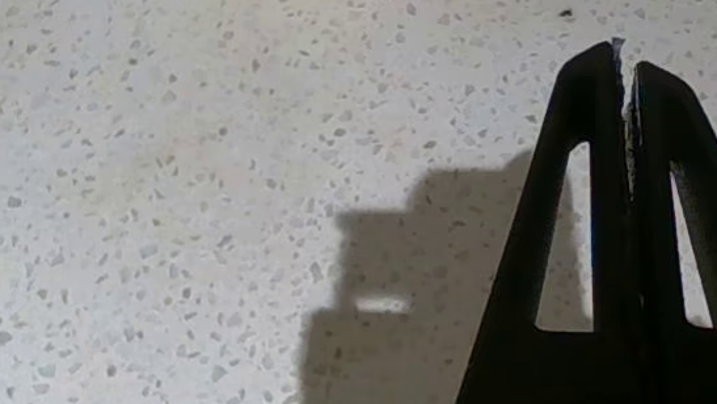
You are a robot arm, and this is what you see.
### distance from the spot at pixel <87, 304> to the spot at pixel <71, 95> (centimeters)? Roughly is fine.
7 centimeters.

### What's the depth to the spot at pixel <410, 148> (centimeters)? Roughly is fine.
29 centimeters.

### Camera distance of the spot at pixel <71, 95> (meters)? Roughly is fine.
0.31 meters.

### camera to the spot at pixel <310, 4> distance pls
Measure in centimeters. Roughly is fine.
31 centimeters.

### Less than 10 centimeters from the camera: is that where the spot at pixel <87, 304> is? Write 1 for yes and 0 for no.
0

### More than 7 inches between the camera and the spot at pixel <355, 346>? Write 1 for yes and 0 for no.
1

